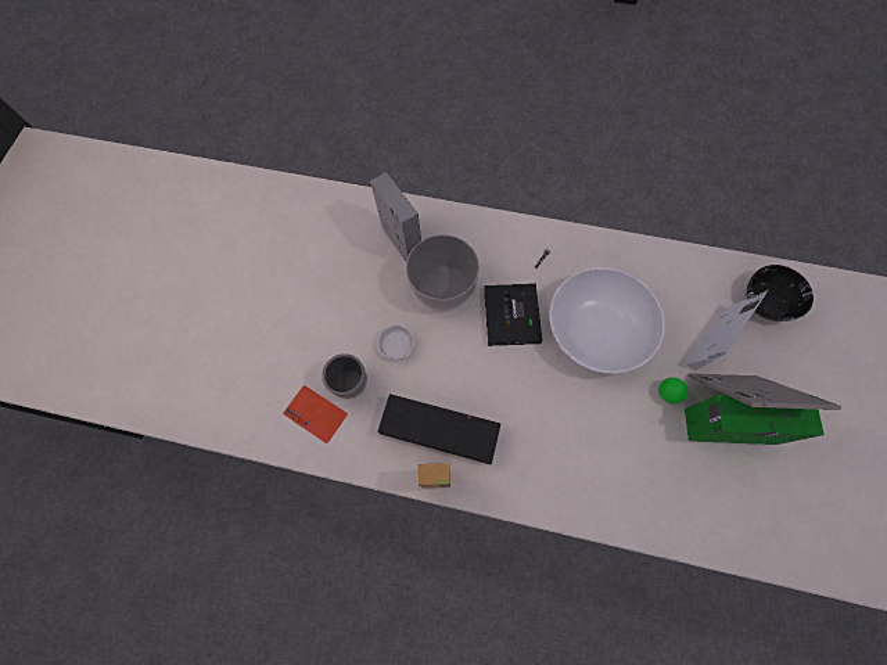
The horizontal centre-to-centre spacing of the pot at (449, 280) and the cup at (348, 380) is 21.7 cm.
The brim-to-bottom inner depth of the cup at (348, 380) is 5.1 cm.
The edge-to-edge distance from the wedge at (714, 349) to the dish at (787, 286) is 1.3 cm.
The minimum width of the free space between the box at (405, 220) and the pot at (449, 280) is 1.0 cm.
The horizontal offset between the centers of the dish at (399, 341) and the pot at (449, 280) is 12.5 cm.
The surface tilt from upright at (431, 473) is 90 deg.
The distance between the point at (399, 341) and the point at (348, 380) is 10.0 cm.
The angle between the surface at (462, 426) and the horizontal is 0 deg.
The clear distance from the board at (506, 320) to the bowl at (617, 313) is 2.1 cm.
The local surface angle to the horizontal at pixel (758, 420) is 0 deg.
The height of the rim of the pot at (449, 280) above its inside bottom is 7.2 cm.
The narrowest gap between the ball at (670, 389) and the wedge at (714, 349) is 3.9 cm.
